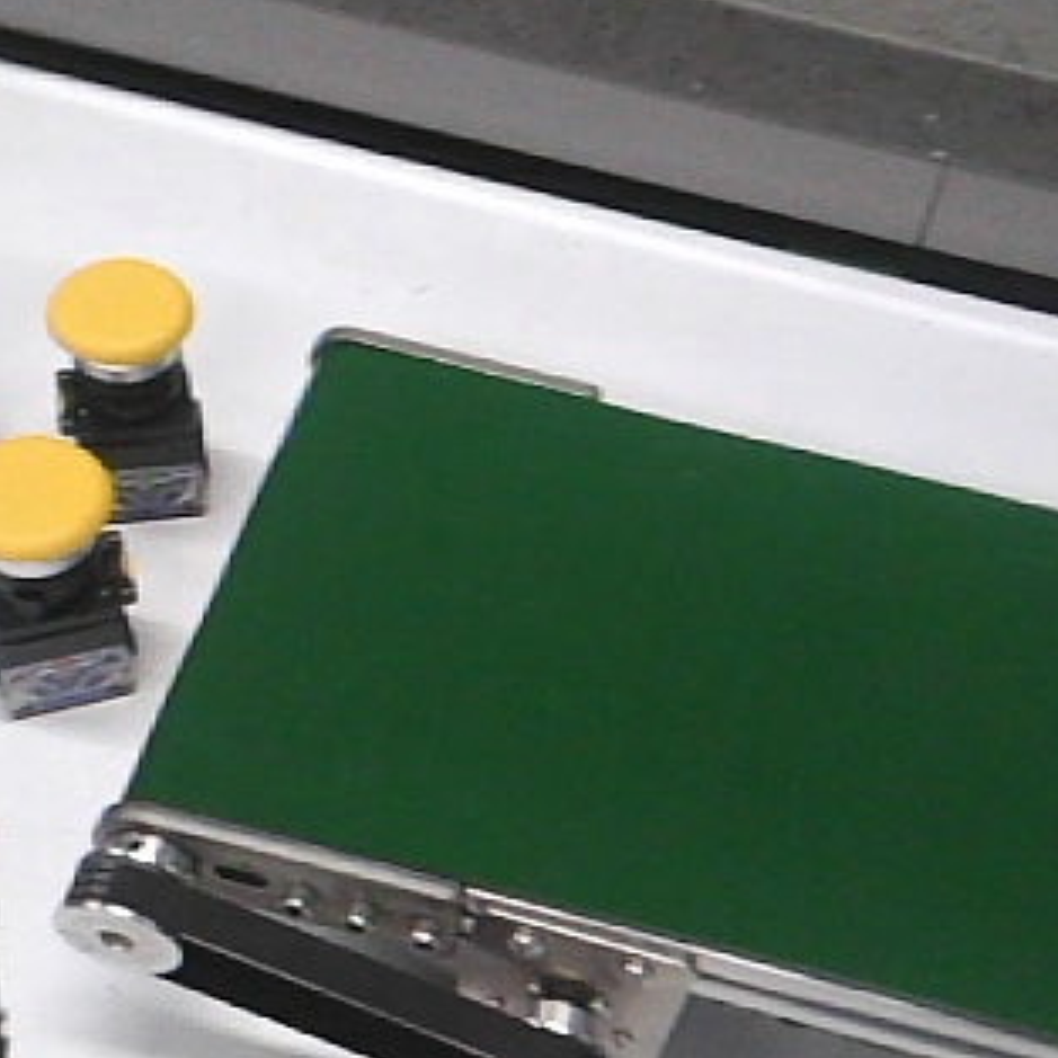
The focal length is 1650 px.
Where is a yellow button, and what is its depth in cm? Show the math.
Pixel: (119, 312)
Edge pixels: (49, 310), (194, 310)
Size in pixels = 194 - 49 = 145 px
Physical size ≈ 3.7 cm
Depth = focal length * physical size / size in pixels = 1650 * 3.7 / 145 = 42.1 cm
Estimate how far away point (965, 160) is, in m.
0.560
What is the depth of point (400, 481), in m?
0.423
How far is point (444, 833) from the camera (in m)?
0.362
